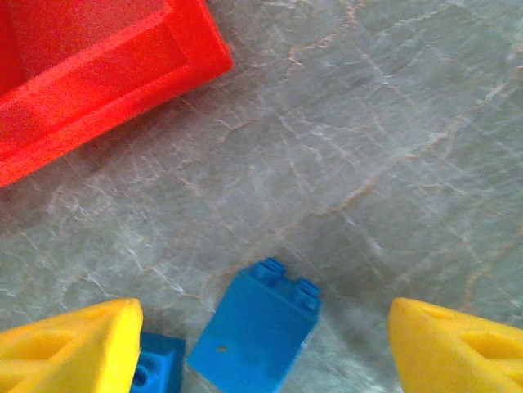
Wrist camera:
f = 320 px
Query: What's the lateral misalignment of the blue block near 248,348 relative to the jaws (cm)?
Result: Left 0.6 cm.
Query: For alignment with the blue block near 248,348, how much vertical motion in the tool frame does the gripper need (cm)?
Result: Down 2.1 cm.
